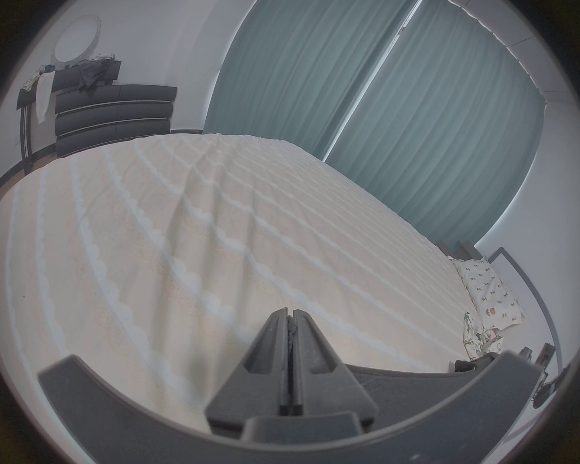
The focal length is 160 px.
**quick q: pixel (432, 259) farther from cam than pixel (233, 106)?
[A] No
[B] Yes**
[A]

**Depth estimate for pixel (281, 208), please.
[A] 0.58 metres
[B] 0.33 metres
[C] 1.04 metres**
[B]

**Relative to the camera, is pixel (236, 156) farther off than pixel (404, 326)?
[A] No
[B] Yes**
[B]

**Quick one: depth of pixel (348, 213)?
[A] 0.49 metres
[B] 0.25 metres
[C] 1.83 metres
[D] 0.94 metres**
[A]

